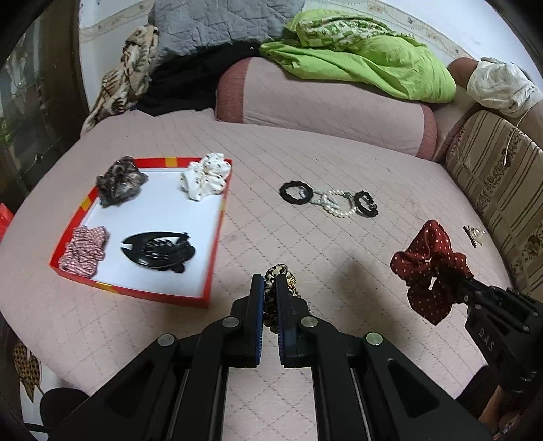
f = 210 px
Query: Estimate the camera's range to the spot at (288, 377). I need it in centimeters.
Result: Approximately 17.2 cm
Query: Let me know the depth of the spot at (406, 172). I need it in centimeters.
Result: Approximately 47.8 cm
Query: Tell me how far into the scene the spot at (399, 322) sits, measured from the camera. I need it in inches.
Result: Approximately 8.6 in
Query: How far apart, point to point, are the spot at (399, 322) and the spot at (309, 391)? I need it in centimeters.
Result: Approximately 14.9 cm
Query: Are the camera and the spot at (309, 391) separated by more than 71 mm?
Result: Yes
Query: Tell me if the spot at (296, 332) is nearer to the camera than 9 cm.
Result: Yes
